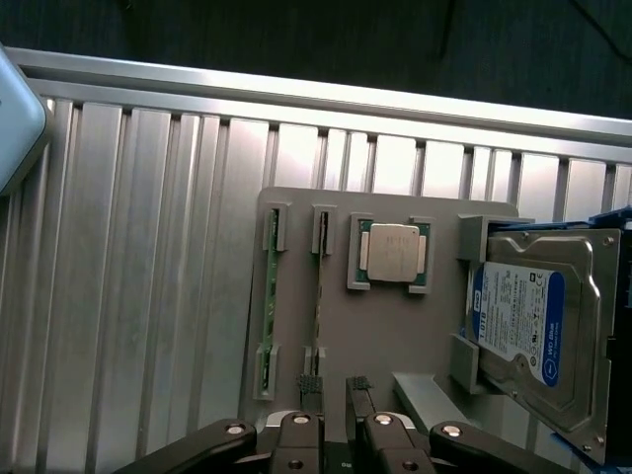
1. Which is farther from the spot the photo was taken from, the spot at pixel (x=133, y=95) or the spot at pixel (x=553, y=17)?
I'd go with the spot at pixel (x=553, y=17).
2. Distance from camera to the spot at pixel (x=491, y=224): does it exceed 13 centimetres?
yes
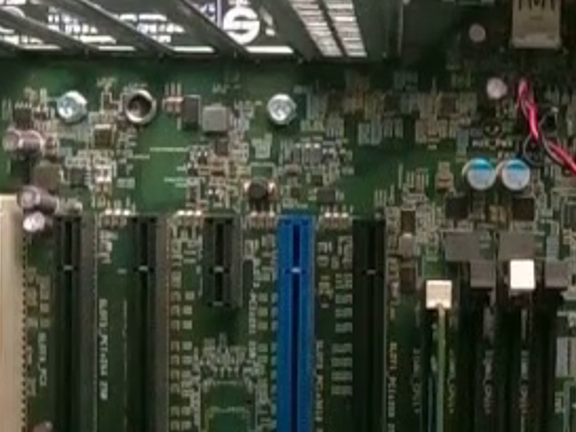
3. Distance from camera to the spot at pixel (x=283, y=348): does it exceed 40 centimetres?
no
